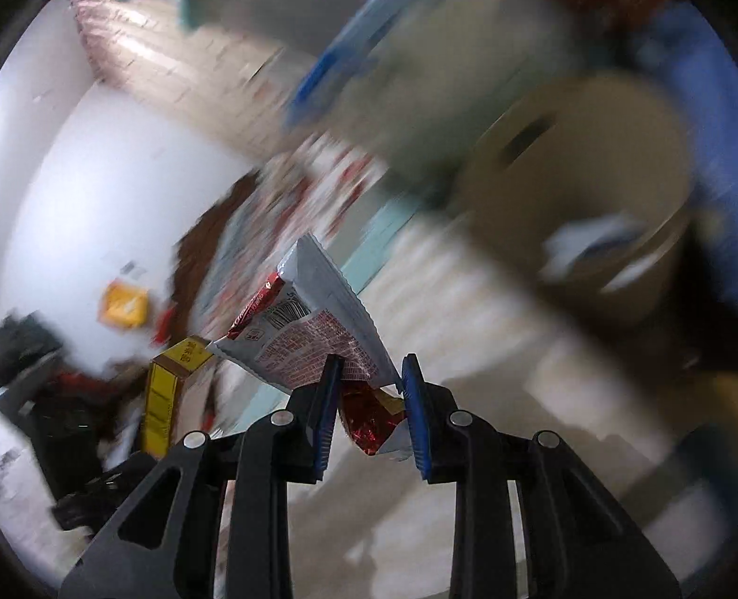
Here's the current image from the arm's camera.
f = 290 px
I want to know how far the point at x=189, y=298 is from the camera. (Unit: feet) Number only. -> 6.7
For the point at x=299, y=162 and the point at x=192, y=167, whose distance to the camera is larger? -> point at x=192, y=167
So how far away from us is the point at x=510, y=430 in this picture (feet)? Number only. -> 0.4
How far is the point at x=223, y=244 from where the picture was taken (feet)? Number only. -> 6.6
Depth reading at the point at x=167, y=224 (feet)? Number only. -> 6.3
